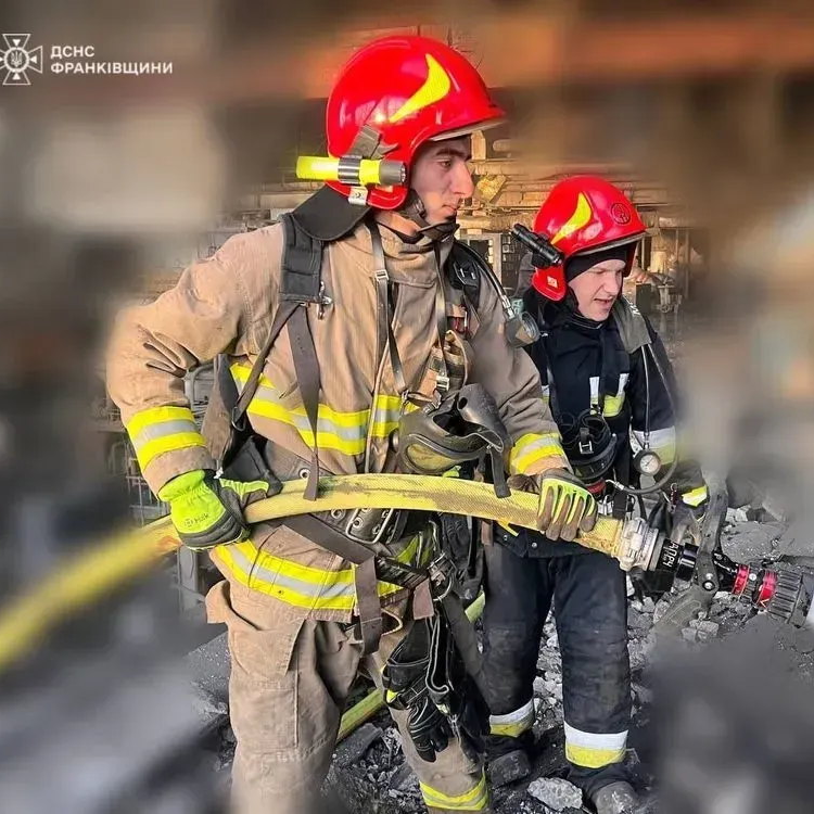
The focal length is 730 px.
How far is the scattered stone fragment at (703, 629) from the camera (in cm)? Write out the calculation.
Endpoints: (682, 630), (718, 631)
Real size ≈ 20.0 cm
Size in the image = √((718 − 682)² + (631 − 630)²) = 36 px
Depth = focal length × real size / size in the image = 730 × 20.0 / 36 = 405.6 cm
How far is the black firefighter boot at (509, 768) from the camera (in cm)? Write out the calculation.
Endpoints: (489, 776), (530, 760)
Real size ≈ 17.4 cm
Size in the image = √((530 − 489)² + (776 − 760)²) = 44 px
Depth = focal length × real size / size in the image = 730 × 17.4 / 44 = 288.7 cm
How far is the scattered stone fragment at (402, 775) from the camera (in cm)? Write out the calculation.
Endpoints: (388, 780), (416, 780)
Real size ≈ 11.1 cm
Size in the image = 416 − 388 = 28 px
Depth = focal length × real size / size in the image = 730 × 11.1 / 28 = 289.4 cm
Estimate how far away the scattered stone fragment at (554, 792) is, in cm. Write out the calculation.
Endpoints: (530, 782), (581, 808)
Real size ≈ 21.3 cm
Size in the image = √((581 − 530)² + (808 − 782)²) = 57 px
Depth = focal length × real size / size in the image = 730 × 21.3 / 57 = 272.8 cm
